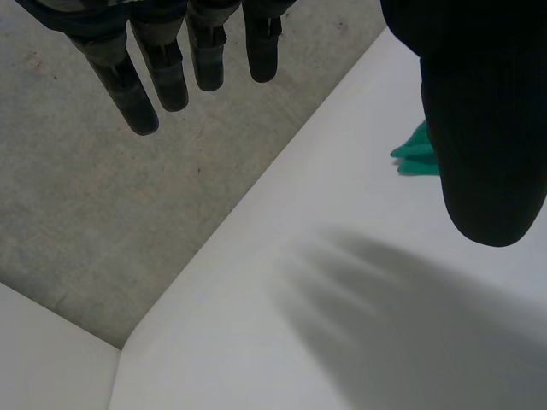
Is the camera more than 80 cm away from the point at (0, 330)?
nope
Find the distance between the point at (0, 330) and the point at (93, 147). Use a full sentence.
The distance of the point at (0, 330) from the point at (93, 147) is about 30.9 cm.
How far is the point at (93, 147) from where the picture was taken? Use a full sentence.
Measured from the camera, the point at (93, 147) is 57.9 cm away.
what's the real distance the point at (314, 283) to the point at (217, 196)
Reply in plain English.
Straight-line distance, the point at (314, 283) to the point at (217, 196): 38.3 cm.
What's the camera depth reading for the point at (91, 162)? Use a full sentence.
The distance between the camera and the point at (91, 162) comes out to 58.1 cm.
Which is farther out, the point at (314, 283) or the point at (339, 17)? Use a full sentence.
Of the point at (314, 283) and the point at (339, 17), the camera is farther from the point at (339, 17).
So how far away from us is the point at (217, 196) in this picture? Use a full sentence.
Relative to the camera, the point at (217, 196) sits at a depth of 65.9 cm.
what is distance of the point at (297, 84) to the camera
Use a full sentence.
The distance between the camera and the point at (297, 84) comes out to 67.9 cm.
